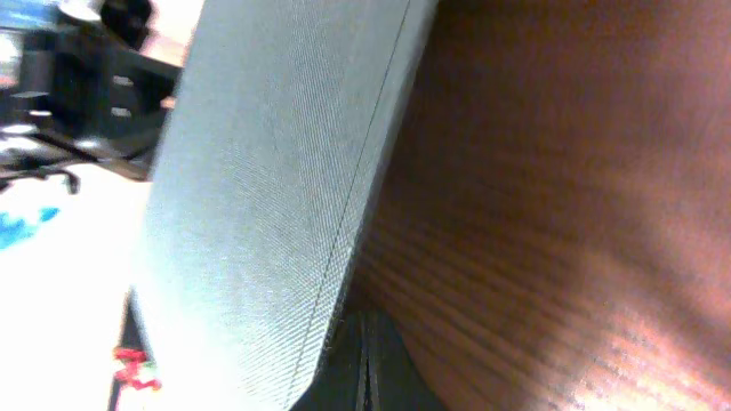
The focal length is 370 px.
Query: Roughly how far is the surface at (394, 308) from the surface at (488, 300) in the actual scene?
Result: about 4.8 cm
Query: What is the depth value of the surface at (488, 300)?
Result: about 13.4 cm
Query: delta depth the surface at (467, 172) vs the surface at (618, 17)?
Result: about 3.5 cm
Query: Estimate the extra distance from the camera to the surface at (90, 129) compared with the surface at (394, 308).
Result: about 4.6 cm
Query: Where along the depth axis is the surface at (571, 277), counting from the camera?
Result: about 11.4 cm
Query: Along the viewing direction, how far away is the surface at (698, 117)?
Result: about 9.5 cm
